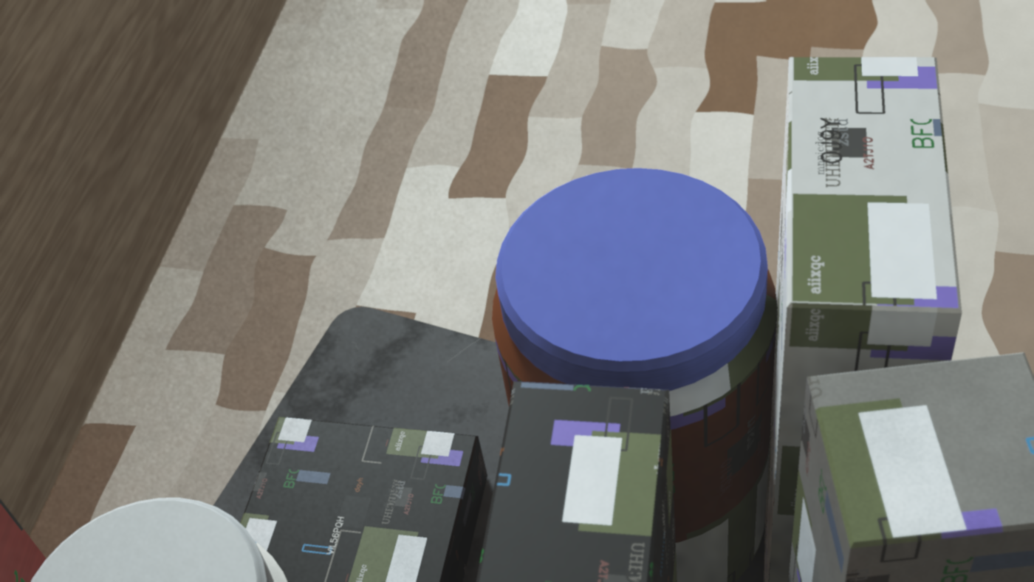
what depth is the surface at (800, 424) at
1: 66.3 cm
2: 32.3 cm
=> 2
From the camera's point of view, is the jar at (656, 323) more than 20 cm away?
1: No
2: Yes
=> 2
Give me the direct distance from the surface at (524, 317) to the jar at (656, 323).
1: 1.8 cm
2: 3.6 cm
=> 2
